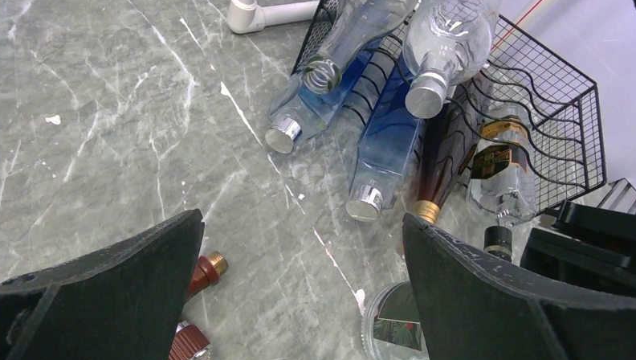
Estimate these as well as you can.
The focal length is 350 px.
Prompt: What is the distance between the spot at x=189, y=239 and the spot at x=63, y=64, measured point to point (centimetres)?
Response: 35.0 centimetres

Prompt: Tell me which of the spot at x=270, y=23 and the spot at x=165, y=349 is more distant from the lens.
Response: the spot at x=270, y=23

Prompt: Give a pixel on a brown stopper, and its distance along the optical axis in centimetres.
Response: x=205, y=269, 30.2 centimetres

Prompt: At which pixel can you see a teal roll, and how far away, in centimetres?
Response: The camera can't see the teal roll from here.

